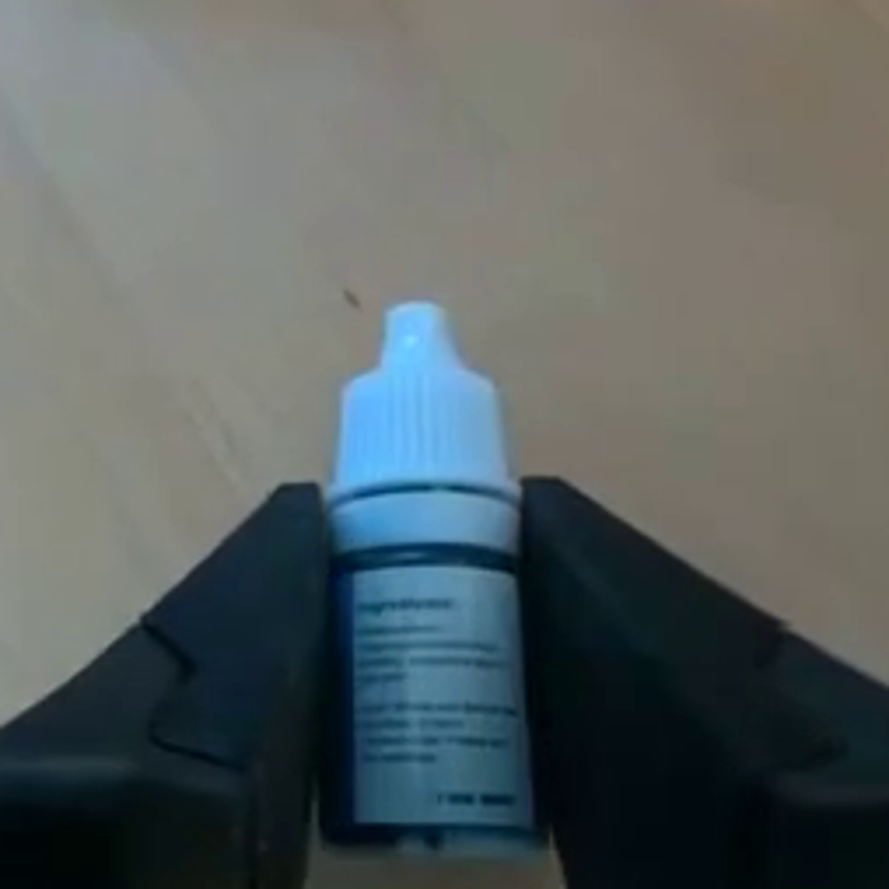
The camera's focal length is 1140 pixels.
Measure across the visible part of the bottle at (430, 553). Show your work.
Physical span ≈ 4.7 cm
Edges: (430, 306), (430, 852)
Span in the image = 852 - 306 = 546 px
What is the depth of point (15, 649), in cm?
10.1
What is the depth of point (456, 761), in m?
0.084
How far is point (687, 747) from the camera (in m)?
0.062
